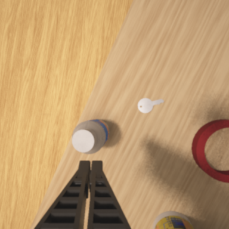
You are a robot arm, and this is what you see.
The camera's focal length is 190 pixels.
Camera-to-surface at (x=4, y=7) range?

36cm.

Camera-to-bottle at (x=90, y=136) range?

24cm.

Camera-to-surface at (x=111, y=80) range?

35cm.

